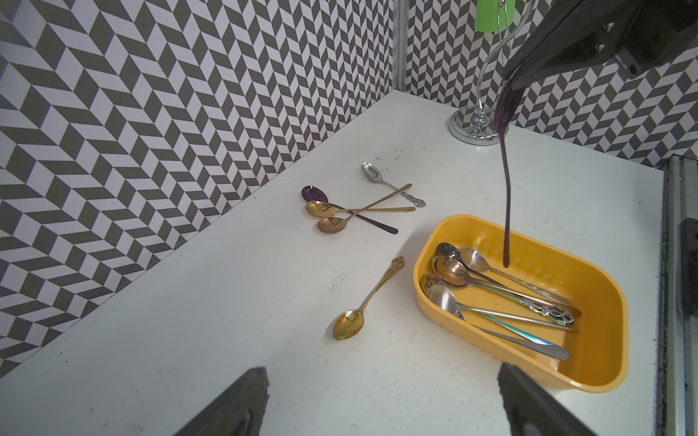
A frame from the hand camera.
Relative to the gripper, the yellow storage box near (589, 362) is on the right.
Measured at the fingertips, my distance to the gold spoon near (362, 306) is 27.5 centimetres.
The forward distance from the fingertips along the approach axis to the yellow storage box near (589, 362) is 13.0 centimetres.
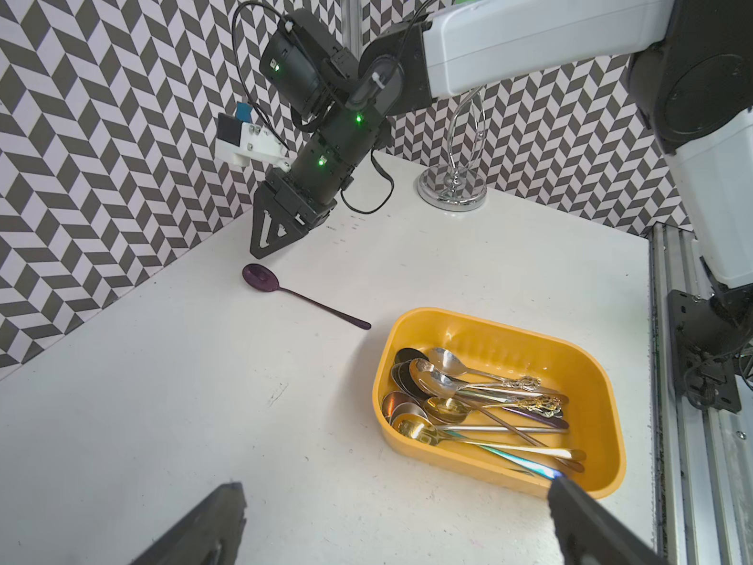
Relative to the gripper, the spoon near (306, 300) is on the left.
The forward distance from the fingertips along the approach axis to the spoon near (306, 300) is 36.4 centimetres.
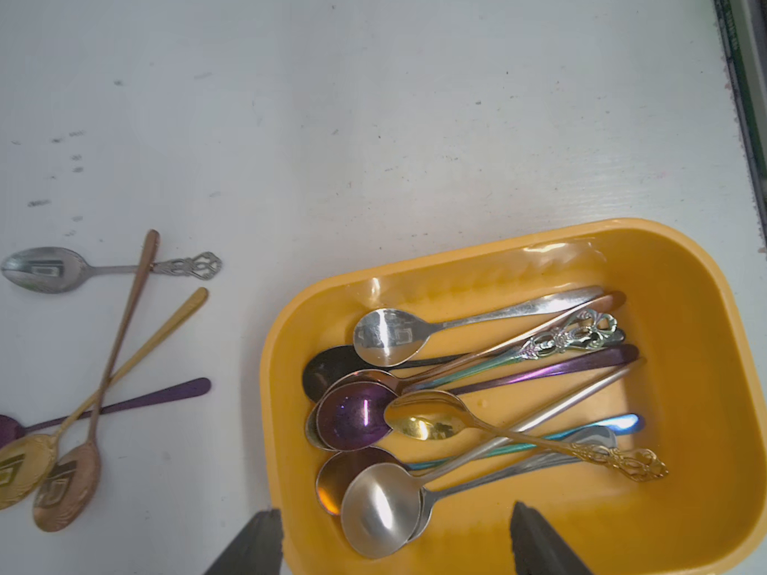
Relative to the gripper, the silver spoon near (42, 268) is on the left.
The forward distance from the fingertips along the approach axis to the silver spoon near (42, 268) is 21.1 centimetres.
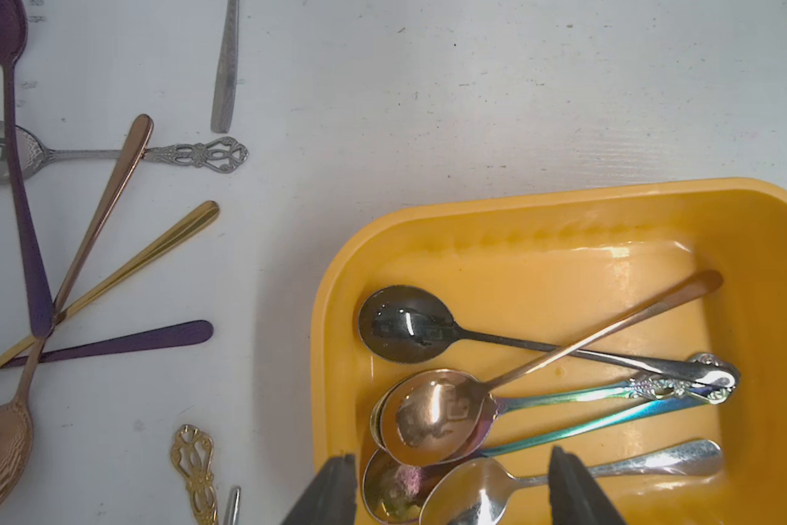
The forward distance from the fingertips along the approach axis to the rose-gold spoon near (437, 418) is 8.3 centimetres.
